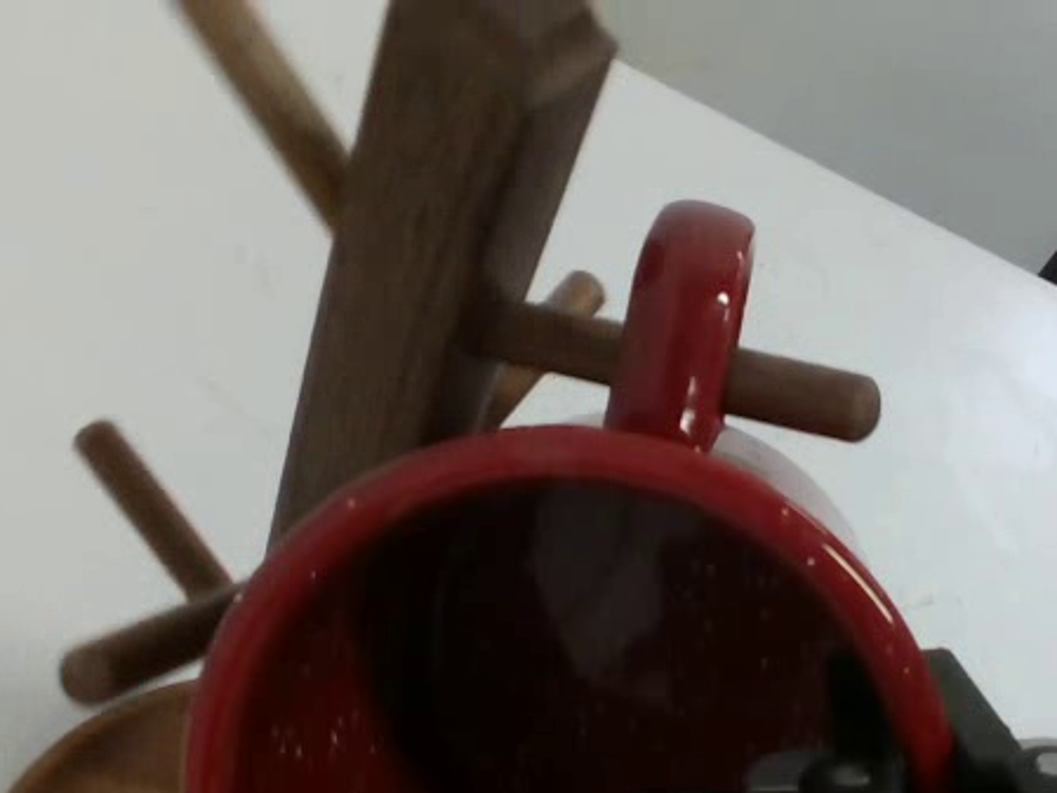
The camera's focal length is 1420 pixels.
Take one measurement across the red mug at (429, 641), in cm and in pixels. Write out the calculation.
Real span ~ 8.0 cm
Edge pixels: (194, 711), (821, 525)
Span in the image = sqrt((821 - 194)**2 + (711 - 525)**2) = 654 px
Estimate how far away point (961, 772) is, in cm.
16.5
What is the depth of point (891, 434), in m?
0.616
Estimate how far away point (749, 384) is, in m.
0.201
